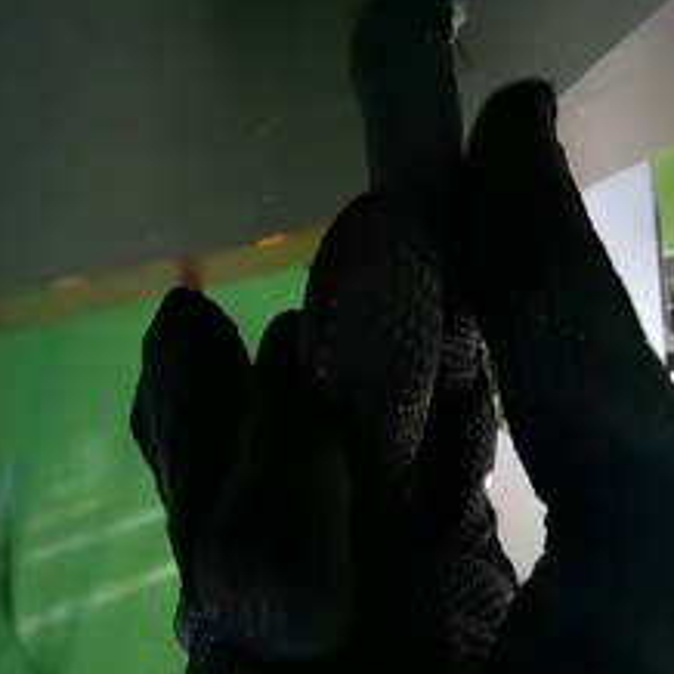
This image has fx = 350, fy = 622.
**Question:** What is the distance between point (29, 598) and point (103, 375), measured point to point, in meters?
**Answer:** 0.438 meters.

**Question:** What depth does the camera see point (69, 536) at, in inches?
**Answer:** 45.1 inches.

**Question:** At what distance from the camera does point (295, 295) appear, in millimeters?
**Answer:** 1285 millimeters.

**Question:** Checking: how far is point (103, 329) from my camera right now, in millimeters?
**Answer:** 1184 millimeters.

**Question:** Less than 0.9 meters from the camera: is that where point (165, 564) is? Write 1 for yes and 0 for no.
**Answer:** 0

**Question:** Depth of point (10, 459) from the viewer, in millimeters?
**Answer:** 1103 millimeters.

